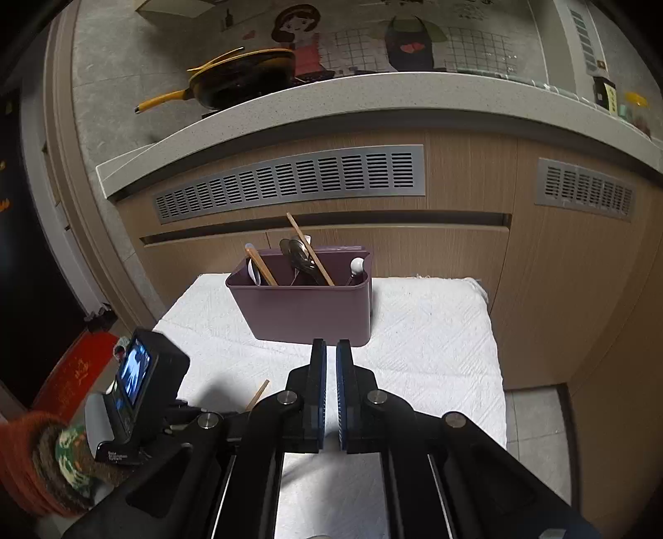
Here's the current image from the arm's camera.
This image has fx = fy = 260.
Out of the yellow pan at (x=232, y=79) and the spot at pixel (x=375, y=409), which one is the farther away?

The yellow pan at (x=232, y=79) is deeper.

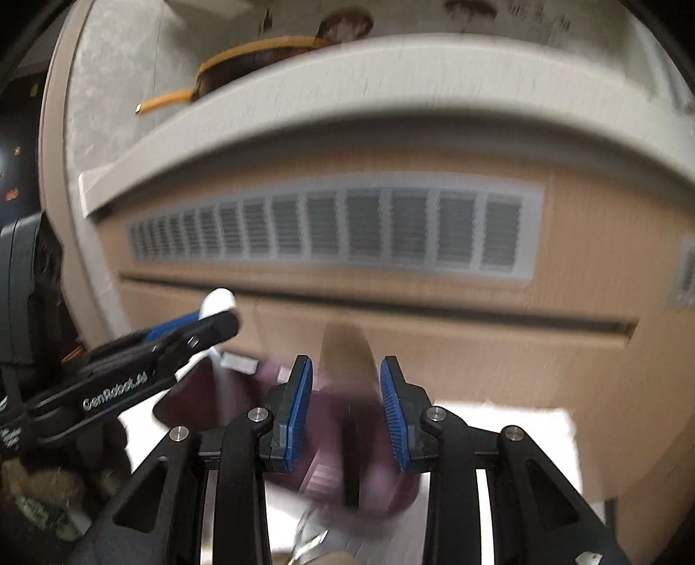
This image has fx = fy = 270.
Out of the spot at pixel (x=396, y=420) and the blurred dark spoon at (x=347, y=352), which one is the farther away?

The blurred dark spoon at (x=347, y=352) is deeper.

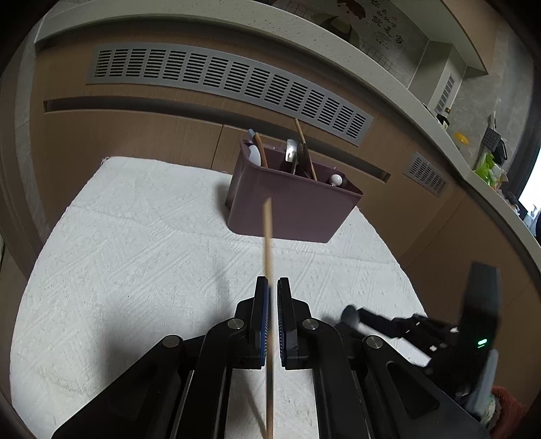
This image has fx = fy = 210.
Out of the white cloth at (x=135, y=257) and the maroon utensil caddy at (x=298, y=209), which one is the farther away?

The maroon utensil caddy is deeper.

